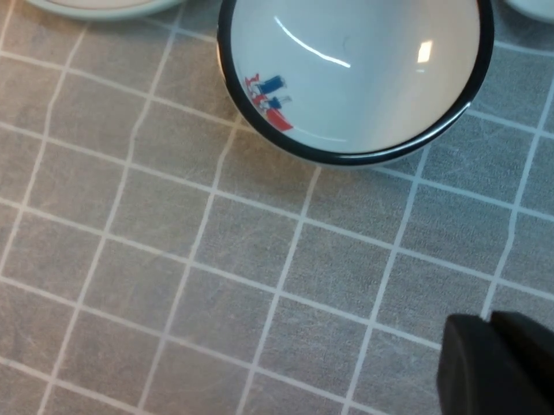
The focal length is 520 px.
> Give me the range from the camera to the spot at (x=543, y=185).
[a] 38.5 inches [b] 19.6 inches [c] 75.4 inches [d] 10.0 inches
[d] 10.0 inches
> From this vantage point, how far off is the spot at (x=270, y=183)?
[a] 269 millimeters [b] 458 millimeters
[a] 269 millimeters
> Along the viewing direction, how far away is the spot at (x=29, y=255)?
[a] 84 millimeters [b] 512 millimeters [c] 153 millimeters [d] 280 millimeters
[d] 280 millimeters
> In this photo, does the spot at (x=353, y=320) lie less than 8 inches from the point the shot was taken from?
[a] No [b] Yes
[a] No
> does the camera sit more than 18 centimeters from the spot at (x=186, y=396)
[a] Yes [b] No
[a] Yes
